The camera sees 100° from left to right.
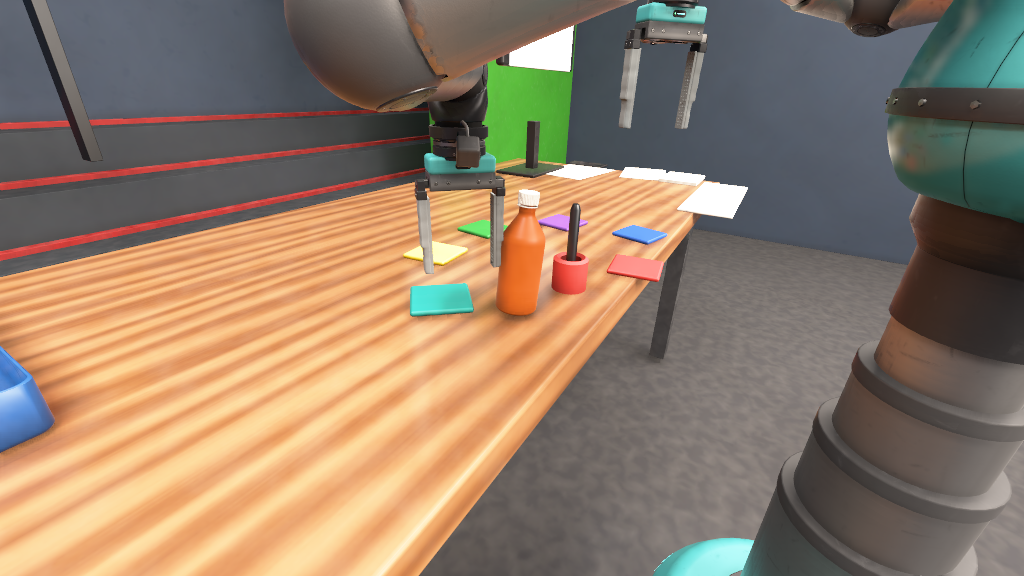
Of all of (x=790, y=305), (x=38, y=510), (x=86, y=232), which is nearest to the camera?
(x=38, y=510)

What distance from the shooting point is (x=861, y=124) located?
2.839 meters

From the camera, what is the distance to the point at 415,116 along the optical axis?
320.4cm

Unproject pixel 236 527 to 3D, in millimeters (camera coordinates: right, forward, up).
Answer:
(-200, 315, -174)

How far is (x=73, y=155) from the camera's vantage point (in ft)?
5.580

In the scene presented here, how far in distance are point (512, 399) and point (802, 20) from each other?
3.538 meters

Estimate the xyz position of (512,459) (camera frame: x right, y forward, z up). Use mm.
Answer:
(2, 1326, -525)

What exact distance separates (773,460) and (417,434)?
1.372 metres

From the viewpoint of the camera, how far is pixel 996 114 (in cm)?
23.6

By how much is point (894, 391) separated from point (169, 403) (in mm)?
659

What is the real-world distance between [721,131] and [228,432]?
3643mm

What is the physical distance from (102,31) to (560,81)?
8.931 ft

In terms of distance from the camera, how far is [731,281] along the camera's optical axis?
2624mm

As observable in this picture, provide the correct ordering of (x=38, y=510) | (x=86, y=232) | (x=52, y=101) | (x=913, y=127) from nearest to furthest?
1. (x=913, y=127)
2. (x=38, y=510)
3. (x=86, y=232)
4. (x=52, y=101)

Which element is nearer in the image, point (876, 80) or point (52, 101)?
point (52, 101)

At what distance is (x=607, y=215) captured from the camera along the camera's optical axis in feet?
3.667

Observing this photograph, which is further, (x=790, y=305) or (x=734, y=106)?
(x=734, y=106)

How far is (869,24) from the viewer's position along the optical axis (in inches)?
21.27

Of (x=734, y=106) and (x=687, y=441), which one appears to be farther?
(x=734, y=106)

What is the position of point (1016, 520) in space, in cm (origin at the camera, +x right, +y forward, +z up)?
(137.9, 118.5, -63.6)

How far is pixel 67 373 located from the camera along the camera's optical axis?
18.50 inches

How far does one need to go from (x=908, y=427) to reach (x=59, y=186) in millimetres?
2399

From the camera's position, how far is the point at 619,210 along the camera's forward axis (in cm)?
116.7
